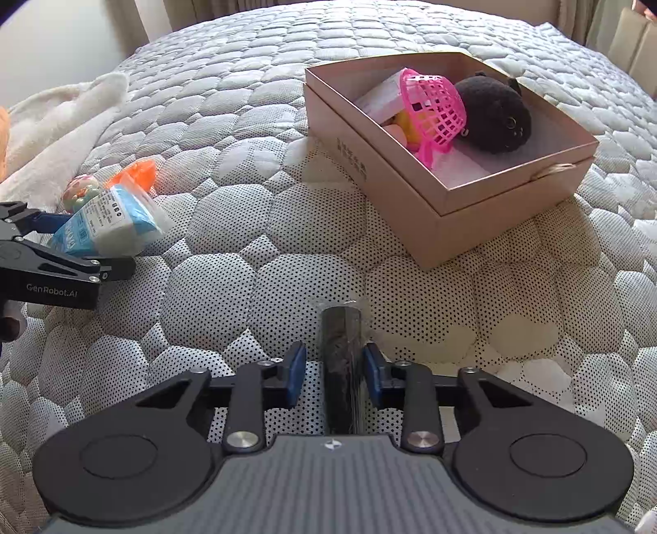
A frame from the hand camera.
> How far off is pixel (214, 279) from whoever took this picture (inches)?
7.8 in
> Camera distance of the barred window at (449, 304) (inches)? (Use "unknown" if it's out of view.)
unknown
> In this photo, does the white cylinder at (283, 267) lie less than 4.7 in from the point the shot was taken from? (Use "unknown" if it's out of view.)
unknown
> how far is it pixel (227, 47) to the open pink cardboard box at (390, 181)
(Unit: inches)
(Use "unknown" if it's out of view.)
22.9 in
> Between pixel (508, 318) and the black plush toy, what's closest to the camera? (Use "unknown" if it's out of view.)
pixel (508, 318)
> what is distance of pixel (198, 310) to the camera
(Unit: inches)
7.3 in
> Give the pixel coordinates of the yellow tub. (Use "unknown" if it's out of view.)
unknown
